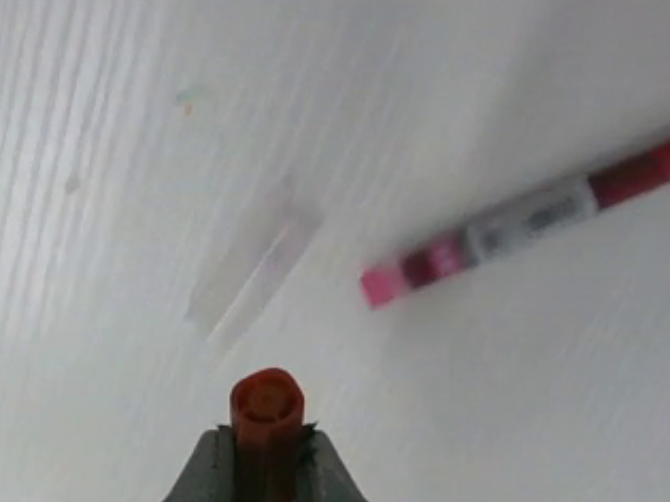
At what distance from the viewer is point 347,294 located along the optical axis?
21.9cm

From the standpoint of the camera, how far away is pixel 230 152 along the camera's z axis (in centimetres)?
20.9

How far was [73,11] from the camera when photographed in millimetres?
200

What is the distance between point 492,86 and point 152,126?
8.3 centimetres

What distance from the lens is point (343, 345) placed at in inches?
8.78

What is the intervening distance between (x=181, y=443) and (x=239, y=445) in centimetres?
10.9

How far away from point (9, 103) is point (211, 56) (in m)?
0.053

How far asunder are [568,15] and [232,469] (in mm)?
134

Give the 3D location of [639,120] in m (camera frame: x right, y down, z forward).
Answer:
(0.071, -0.030, 0.205)

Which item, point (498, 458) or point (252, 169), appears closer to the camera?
point (252, 169)

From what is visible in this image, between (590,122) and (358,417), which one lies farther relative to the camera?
(358,417)

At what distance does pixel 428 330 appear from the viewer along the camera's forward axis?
0.221m

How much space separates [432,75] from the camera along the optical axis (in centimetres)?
20.3

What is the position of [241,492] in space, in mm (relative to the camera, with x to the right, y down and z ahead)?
(-16, 40, 134)

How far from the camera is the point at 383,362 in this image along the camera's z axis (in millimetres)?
224

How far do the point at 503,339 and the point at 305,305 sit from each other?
0.053 m

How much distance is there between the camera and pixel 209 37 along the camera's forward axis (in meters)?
0.202

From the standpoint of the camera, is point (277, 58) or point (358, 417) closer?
point (277, 58)

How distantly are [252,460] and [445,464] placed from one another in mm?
114

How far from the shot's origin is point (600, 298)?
0.218 m

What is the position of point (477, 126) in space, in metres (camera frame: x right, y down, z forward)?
(0.034, -0.029, 0.206)
